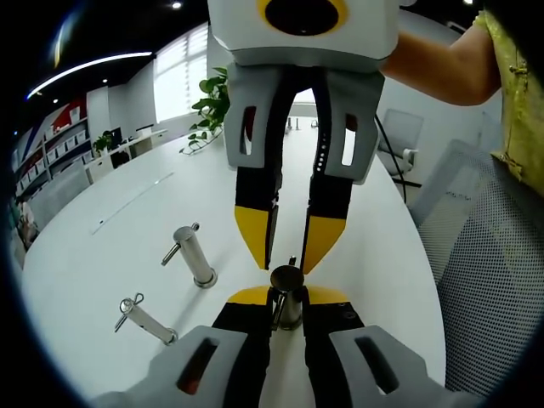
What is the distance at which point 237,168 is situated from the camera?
0.094 metres

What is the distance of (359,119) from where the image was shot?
0.077 meters

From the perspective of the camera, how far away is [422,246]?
0.609 feet

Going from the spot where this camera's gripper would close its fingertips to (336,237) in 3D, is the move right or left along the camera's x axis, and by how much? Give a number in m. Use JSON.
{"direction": "right", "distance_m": 0.026}

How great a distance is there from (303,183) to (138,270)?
0.313 m

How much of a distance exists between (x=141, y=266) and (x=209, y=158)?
1.380ft

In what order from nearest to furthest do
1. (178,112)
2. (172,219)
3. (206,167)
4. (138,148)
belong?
(172,219)
(206,167)
(138,148)
(178,112)

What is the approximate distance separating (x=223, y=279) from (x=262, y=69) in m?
0.179

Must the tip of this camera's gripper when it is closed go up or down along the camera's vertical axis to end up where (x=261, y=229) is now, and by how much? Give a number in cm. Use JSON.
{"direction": "up", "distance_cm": 4.6}

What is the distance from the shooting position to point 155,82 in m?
2.371

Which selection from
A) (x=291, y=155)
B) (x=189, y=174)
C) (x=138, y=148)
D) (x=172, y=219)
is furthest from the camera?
(x=138, y=148)

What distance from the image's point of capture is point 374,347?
0.044 meters

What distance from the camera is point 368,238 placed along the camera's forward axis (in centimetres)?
20.9

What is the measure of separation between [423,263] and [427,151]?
234.1 cm

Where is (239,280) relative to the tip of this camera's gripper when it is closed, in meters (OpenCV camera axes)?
(-0.049, 0.015, 0.050)

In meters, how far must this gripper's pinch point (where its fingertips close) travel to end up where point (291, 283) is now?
0.021

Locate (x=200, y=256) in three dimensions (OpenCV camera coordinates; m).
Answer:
(-0.075, 0.044, 0.142)

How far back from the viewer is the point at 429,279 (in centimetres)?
14.2

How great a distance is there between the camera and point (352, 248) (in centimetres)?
19.6

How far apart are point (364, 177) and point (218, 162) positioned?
0.462 meters

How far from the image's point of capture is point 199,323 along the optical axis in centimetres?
12.1

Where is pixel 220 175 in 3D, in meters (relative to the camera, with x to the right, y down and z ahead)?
(-0.146, -0.073, 0.389)

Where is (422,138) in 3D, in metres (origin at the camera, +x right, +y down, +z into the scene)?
(1.697, -0.841, 1.610)

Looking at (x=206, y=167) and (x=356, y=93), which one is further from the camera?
(x=206, y=167)

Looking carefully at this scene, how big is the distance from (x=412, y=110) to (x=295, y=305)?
2.398 metres

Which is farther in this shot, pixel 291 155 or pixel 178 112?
pixel 178 112
